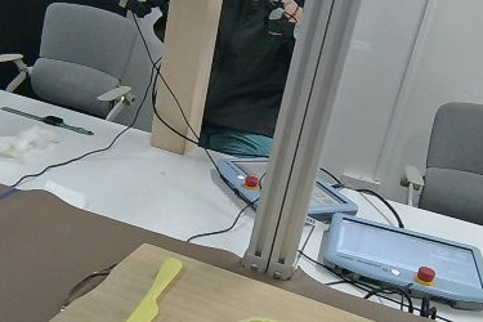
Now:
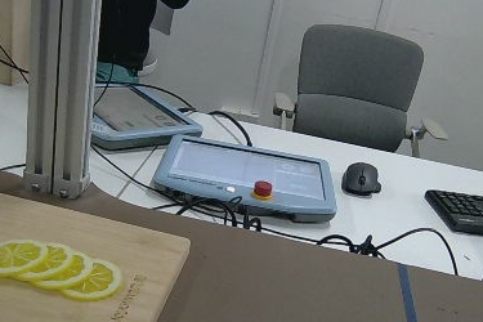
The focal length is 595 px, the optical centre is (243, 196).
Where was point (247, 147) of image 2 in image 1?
[403, 229]
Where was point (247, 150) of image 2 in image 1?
[404, 232]
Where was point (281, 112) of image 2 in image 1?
[408, 184]
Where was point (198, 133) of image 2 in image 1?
[355, 212]
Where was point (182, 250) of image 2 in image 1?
out of view
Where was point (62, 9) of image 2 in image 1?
[302, 128]
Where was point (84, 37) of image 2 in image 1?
[316, 151]
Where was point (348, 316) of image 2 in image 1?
out of view
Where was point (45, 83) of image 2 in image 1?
[277, 184]
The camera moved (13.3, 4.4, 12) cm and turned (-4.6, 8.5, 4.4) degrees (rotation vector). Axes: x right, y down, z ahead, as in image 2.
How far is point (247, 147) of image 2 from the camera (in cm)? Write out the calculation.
Same point in image 1: (403, 229)
Lens distortion: small
With the camera's turn undone = (403, 229) rotated by (4.6, -8.5, -4.4) degrees = (311, 172)
Parallax in x = 311 - 247 = 64 px
Pixels from centre = 311 - 243 = 68 px
Depth = (focal length × move right - pixels from centre × move ahead) / parallax = (595 × 13.3 - 68 × 12) / 64 = (7913.5 - 816) / 64 = 7097.5 / 64 = 110.9 cm
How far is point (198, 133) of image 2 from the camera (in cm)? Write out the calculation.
Same point in image 1: (355, 212)
Lens distortion: small
With the camera's turn undone = (355, 212) rotated by (4.6, -8.5, -4.4) degrees = (265, 159)
Parallax in x = 265 - 198 = 67 px
Pixels from centre = 265 - 243 = 22 px
Depth = (focal length × move right - pixels from centre × move ahead) / parallax = (595 × 13.3 - 22 × 12) / 67 = (7913.5 - 264) / 67 = 7649.5 / 67 = 114.2 cm
